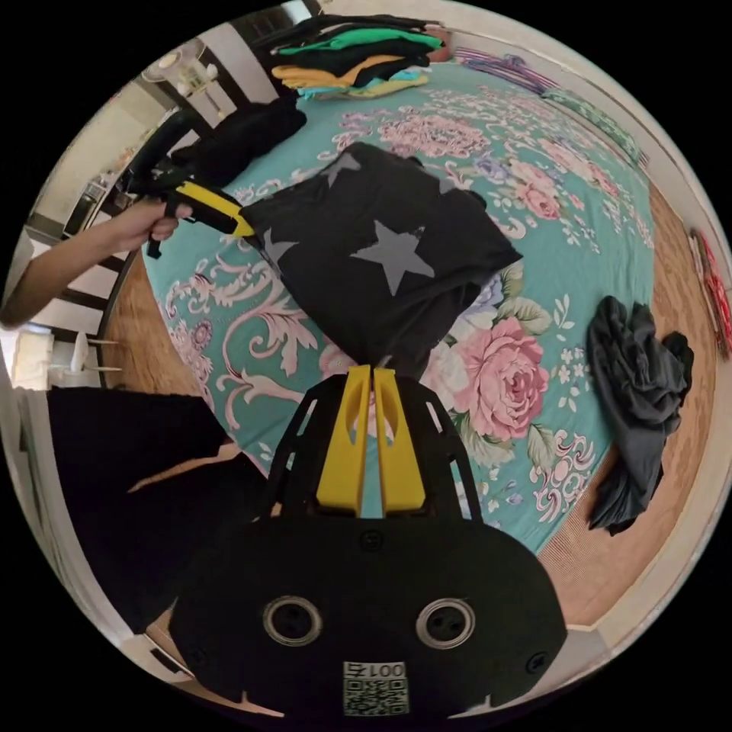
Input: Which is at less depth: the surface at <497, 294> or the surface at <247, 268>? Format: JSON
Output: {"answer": "surface at <497, 294>"}
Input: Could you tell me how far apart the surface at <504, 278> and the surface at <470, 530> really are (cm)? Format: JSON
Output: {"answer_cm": 28.3}
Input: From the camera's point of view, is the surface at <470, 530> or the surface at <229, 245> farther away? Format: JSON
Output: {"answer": "surface at <229, 245>"}
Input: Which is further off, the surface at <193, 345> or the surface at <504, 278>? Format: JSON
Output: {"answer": "surface at <193, 345>"}
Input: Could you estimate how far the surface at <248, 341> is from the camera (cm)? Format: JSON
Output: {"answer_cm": 25.9}
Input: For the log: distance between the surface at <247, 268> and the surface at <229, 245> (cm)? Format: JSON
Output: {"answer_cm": 8.6}
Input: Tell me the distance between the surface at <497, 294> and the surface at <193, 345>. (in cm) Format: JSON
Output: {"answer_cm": 44.2}
